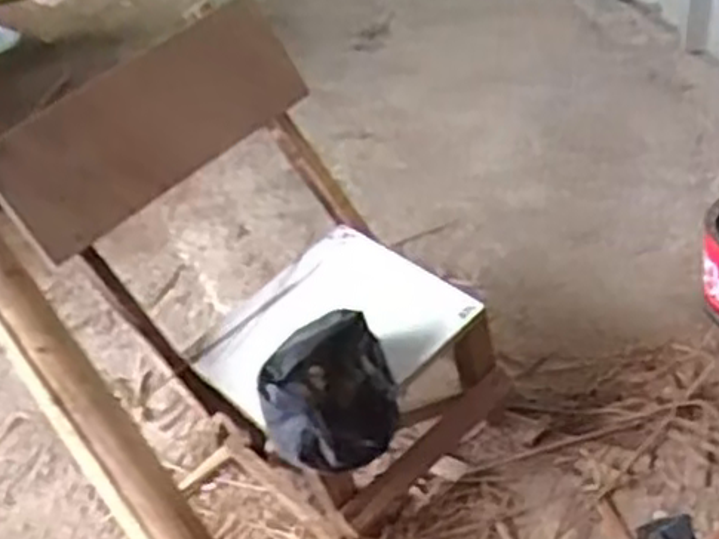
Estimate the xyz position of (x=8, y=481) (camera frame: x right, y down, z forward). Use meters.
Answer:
(-0.488, 0.298, 1.445)

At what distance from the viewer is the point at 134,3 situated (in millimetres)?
2173

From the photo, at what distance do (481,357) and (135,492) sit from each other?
1.770 feet

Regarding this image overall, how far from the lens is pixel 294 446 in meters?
1.053

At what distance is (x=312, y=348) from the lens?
3.600 ft

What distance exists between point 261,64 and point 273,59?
21 millimetres

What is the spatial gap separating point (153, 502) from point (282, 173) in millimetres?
877

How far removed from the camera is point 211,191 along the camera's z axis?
1777 mm

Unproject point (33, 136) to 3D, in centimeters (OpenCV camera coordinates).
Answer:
(-34.7, -14.2, 110.4)

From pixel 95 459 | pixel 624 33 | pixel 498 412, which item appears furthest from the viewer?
pixel 624 33

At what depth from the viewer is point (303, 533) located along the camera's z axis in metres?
1.250

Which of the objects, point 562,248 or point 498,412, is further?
point 562,248

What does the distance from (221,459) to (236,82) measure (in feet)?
1.664

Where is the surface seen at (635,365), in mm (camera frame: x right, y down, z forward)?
(391, 136, 1363)

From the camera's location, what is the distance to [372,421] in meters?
1.121

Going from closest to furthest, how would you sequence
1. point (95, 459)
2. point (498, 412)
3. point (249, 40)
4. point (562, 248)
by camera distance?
point (95, 459), point (249, 40), point (498, 412), point (562, 248)

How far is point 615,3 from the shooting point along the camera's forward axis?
6.852ft

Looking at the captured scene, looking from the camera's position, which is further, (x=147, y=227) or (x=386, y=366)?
(x=147, y=227)

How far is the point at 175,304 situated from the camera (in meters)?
1.619

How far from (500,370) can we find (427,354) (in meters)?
0.196

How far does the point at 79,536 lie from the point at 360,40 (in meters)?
1.165

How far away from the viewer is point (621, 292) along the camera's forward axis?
1465 mm

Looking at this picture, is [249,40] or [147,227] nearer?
[249,40]
